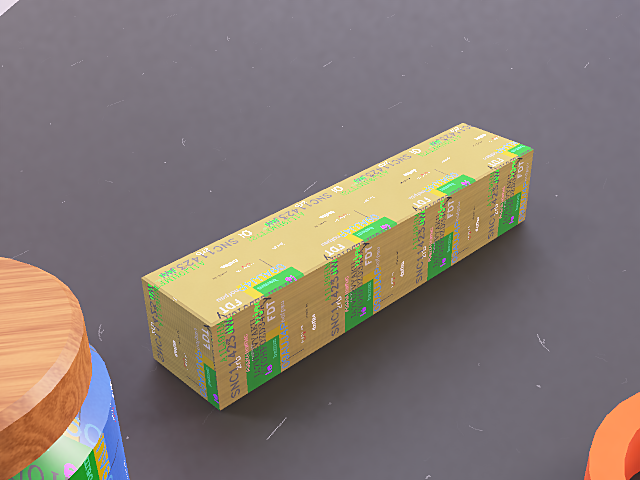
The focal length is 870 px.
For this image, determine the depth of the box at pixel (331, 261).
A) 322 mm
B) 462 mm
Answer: A
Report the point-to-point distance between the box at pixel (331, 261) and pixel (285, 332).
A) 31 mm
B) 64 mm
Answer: A
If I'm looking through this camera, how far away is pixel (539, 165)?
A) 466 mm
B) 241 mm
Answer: A
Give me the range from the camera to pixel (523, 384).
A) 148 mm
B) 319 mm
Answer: B
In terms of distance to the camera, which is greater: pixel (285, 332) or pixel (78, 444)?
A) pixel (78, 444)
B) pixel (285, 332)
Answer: B
